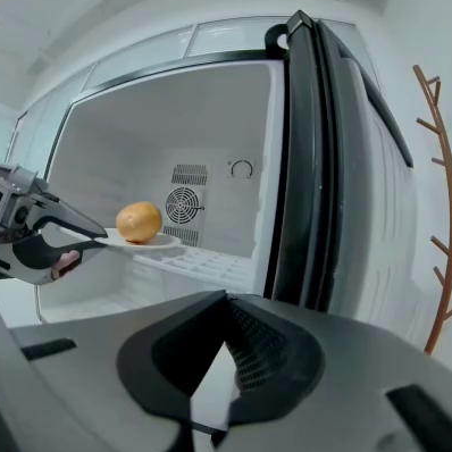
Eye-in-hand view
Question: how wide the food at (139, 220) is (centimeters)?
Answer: 6.4 cm

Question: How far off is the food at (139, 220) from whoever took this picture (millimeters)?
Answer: The depth is 223 mm.

